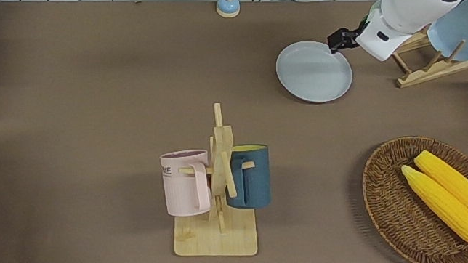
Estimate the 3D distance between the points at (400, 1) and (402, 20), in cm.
4.3
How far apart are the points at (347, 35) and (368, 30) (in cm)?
10.0
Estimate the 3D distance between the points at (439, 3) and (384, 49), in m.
0.14
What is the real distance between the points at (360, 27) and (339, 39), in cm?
5.0
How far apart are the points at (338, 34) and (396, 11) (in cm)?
16.6
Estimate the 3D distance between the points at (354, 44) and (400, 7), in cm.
19.4
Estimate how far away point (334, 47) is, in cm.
94.1
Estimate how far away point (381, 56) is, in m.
0.81
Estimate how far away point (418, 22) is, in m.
0.75
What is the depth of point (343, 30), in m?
0.91
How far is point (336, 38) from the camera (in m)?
0.93
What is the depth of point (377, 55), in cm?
80.9
